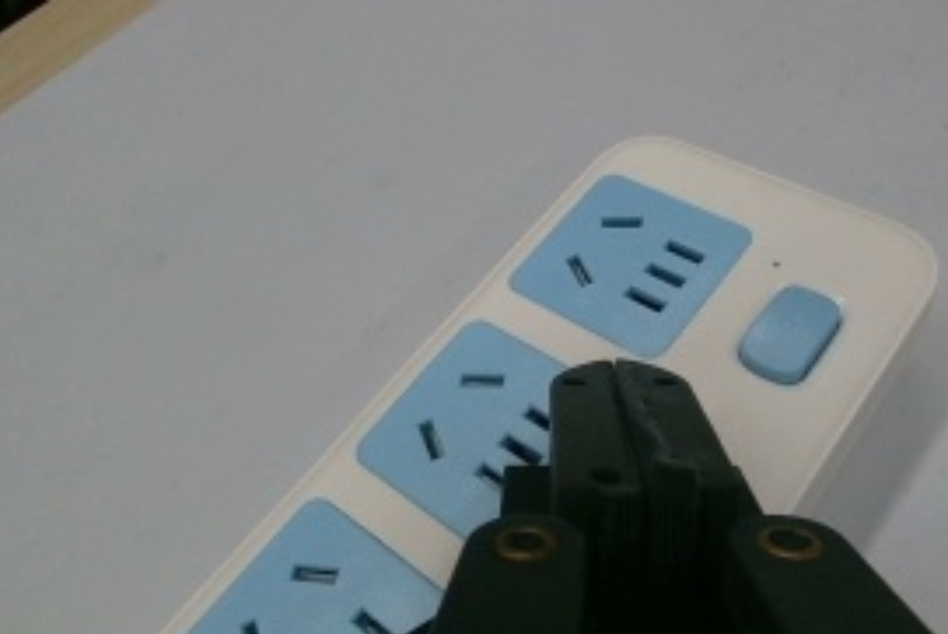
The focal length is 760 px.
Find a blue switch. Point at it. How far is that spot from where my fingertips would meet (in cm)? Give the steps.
Where the fingertips would meet: at (628, 464), depth ≈ 11.2 cm
Blue switch: at (788, 334), depth ≈ 12.7 cm
Ahead = object depth - fingertip depth = 12.7 - 11.2 = 1.5 cm
Right of the fingertips ≈ 2.8 cm
Down from the fingertips ≈ -2.1 cm
Straight-line distance = sqrt(ahead^2 + right^2 + down^2) = sqrt(1.5^2 + 2.8^2 + (-2.1)^2) = 3.8 cm
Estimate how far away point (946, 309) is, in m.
0.15
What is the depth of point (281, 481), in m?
0.16
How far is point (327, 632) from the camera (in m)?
0.11
